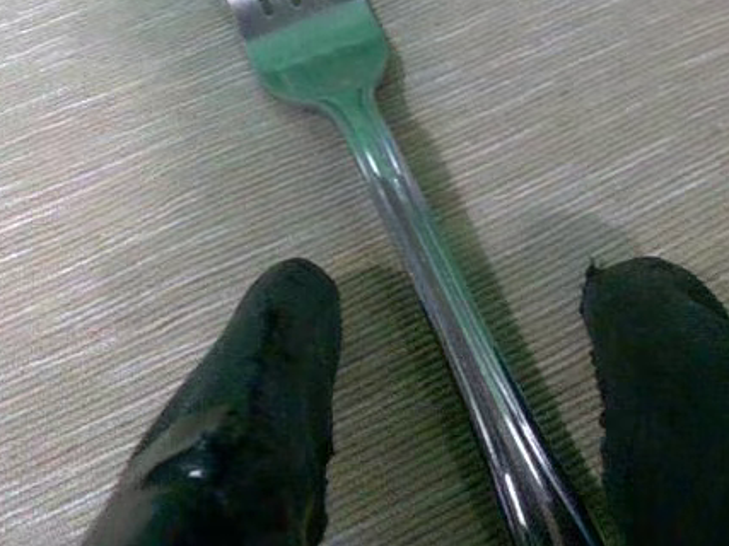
I'd like the distance from the camera to the spot at (651, 116). Tell me briefly.
=> About 11.7 cm from the camera.
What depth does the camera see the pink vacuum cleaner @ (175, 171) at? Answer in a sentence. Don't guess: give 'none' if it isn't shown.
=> none
i need the depth for the slim silver fork @ (383, 162)
Tell me briefly. Don't guess: give 'none' if it isn't shown.
=> About 11.2 cm.
Along the viewing direction, how far away is the spot at (231, 43)? Tell me briefly.
=> 13.4 cm.
